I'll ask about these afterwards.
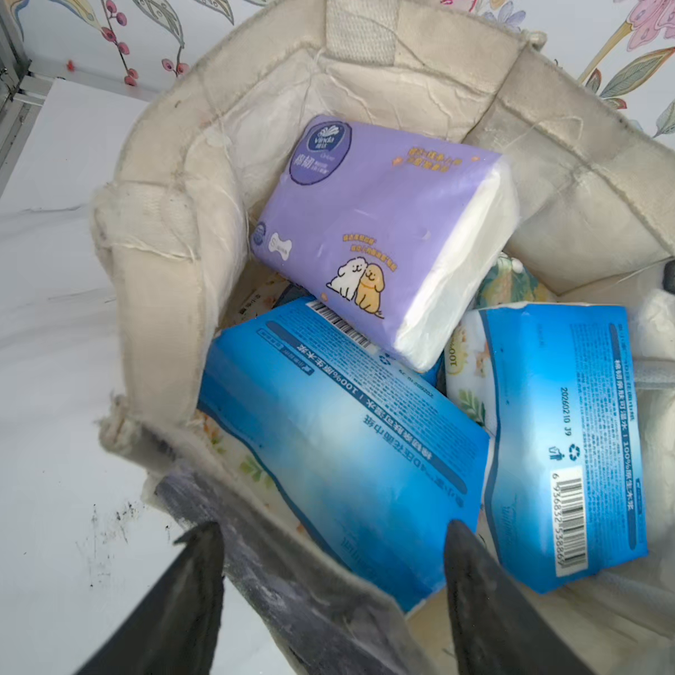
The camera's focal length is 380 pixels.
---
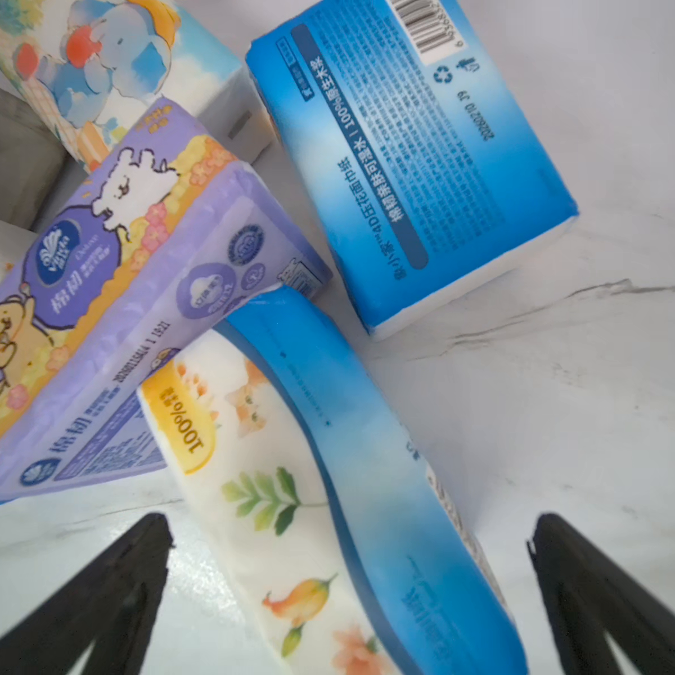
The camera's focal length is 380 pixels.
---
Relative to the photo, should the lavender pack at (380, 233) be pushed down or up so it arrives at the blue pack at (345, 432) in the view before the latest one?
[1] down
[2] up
[1]

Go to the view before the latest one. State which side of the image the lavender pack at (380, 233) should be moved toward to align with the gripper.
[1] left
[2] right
[1]

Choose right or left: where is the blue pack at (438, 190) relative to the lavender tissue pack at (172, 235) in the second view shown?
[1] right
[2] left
[1]

